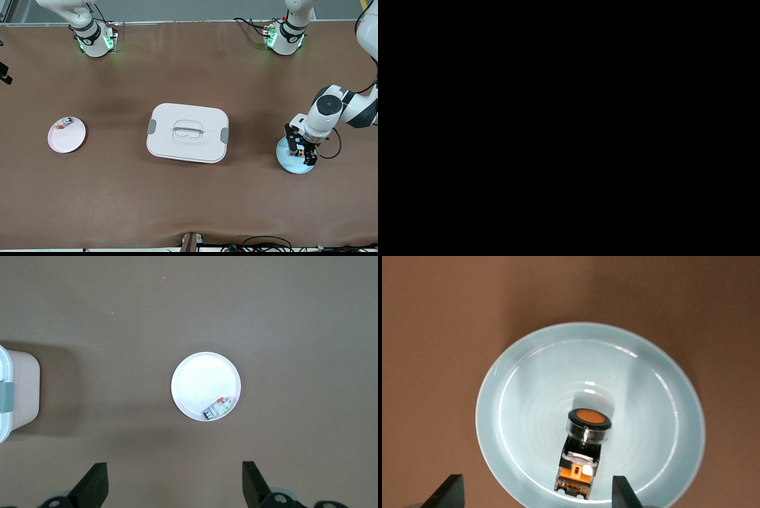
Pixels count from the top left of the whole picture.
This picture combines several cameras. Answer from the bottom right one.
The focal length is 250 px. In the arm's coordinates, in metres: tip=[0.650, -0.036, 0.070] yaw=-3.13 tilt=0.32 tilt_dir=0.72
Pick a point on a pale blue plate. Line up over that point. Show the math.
Pale blue plate: at (526, 431)
Where the gripper would land: (559, 443)
Gap right in the picture ≈ -0.030 m
Gap up in the picture ≈ 0.010 m
Picture right, in the arm's axes = (cos(yaw), sin(yaw)) = (cos(-3.13), sin(-3.13)) = (-1.000, -0.012)
Picture up, in the arm's axes = (-sin(yaw), cos(yaw)) = (0.012, -1.000)
Move = gap right · picture right + gap up · picture up = -0.030 · (-1.000, -0.012) + 0.010 · (0.012, -1.000) = (0.030, -0.010) m
New position = tip + move = (0.650, -0.036) + (0.030, -0.010) = (0.680, -0.046) m
Length of the move = √(0.030² + (-0.010)²) = 0.032 m
Lined up before moving (within 0.02 m)? 0.032 ≥ 0.02, so no
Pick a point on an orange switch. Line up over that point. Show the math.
Orange switch: at (582, 450)
Where the gripper would land: (559, 443)
Gap right in the picture ≈ 0.024 m
Gap up in the picture ≈ 0.012 m (as if seen from straight overhead; perspective puts the point's pixel below the landing spot)
Picture right, in the arm's axes = (cos(yaw), sin(yaw)) = (cos(-3.13), sin(-3.13)) = (-1.000, -0.012)
Picture up, in the arm's axes = (-sin(yaw), cos(yaw)) = (0.012, -1.000)
Move = gap right · picture right + gap up · picture up = 0.024 · (-1.000, -0.012) + 0.012 · (0.012, -1.000) = (-0.024, -0.012) m
New position = tip + move = (0.650, -0.036) + (-0.024, -0.012) = (0.626, -0.048) m
Length of the move = √((-0.024)² + (-0.012)²) = 0.027 m
Lined up before moving (within 0.02 m)? 0.027 ≥ 0.02, so no
